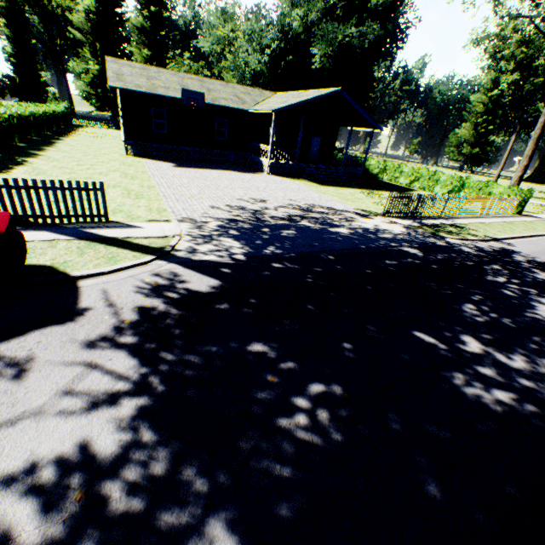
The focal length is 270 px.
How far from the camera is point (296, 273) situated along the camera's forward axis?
721 cm

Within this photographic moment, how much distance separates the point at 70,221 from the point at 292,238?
6.85 metres

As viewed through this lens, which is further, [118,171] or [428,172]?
[428,172]

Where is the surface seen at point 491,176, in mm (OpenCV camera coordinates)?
(55674, -24324, 69188)

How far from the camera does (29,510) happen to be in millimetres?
2441

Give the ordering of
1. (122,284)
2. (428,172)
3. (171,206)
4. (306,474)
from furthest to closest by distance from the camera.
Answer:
(428,172)
(171,206)
(122,284)
(306,474)

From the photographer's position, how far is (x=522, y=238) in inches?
564

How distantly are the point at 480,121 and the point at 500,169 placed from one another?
30997mm

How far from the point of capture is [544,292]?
8.27 metres

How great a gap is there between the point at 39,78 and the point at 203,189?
70.5 metres

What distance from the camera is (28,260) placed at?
5.95m

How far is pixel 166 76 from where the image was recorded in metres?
22.8

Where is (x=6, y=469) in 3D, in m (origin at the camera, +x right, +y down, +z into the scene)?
(-2.62, 1.94, 2.69)

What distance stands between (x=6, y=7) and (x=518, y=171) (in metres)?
84.9

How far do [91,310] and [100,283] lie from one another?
916 mm

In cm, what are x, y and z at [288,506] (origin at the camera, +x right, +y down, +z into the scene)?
(16, 233, 272)

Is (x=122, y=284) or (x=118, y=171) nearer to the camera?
(x=122, y=284)

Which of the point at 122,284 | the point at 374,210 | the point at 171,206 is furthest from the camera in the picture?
the point at 374,210

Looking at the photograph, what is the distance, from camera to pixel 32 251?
6.29 metres

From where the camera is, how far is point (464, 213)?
17.2 m

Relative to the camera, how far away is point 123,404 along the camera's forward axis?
342cm

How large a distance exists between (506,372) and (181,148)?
81.6ft

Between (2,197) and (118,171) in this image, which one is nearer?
(2,197)
